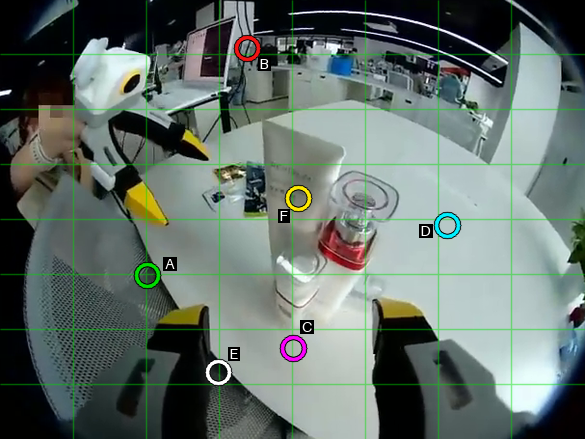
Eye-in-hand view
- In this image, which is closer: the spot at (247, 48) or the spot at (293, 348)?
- The spot at (293, 348)
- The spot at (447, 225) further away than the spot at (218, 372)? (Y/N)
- Y
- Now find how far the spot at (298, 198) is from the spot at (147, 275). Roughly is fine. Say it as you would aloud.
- Twenty-five centimetres
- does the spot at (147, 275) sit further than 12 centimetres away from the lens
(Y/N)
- Y
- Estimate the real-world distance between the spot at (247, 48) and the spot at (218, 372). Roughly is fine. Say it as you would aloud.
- Three hundred ninety-eight centimetres
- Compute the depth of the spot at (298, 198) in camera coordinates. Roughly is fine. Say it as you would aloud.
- Thirteen centimetres
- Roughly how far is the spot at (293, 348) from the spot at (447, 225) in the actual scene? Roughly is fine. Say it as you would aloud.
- Thirty-six centimetres
